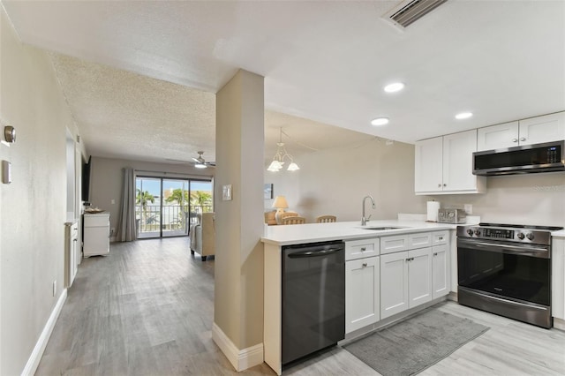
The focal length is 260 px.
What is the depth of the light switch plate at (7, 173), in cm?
135.4
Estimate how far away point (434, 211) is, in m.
3.728
